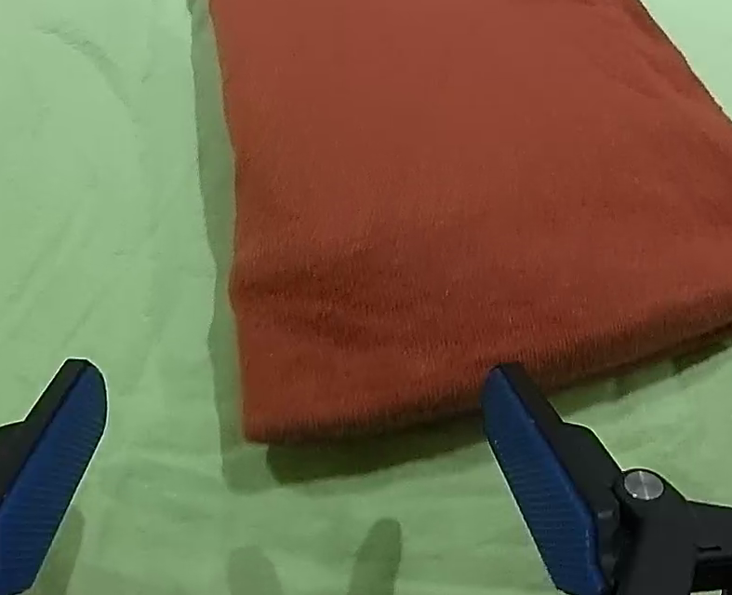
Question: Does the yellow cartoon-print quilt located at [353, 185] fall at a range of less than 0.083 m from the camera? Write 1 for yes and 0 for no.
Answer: I'd need a view that shows the yellow cartoon-print quilt, and this one doesn't.

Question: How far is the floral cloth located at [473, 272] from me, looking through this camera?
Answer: I don't see the floral cloth anywhere in the frame.

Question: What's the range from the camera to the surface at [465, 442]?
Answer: I'd say 0.183 m.

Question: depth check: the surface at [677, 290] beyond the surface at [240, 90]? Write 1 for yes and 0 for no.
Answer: 0

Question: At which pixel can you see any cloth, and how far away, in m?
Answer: [483, 166], 0.199 m

